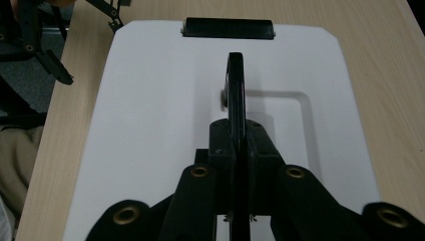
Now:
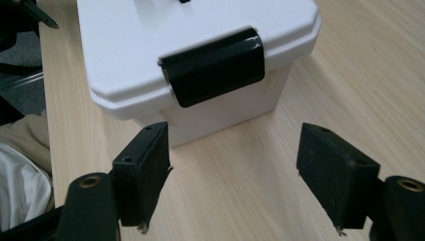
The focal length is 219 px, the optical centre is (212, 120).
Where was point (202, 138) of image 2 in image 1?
out of view
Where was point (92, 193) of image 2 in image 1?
on the gripper
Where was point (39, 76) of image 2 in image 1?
[63, 33]
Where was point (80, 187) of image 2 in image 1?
on the gripper
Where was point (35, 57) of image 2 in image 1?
[66, 13]
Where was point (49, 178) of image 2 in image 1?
[16, 223]
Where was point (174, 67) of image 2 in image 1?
moved
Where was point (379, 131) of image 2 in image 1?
out of view
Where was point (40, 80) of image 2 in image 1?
[63, 37]
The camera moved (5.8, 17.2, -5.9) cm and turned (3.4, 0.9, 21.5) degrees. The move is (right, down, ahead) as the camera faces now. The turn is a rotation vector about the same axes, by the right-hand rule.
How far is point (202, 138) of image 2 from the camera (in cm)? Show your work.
Same point in image 1: out of view, so can't triangulate
Depth ≈ 27.7 cm
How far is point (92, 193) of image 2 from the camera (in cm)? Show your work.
Same point in image 1: it moves with the camera, so can't triangulate
Depth ≈ 6.0 cm
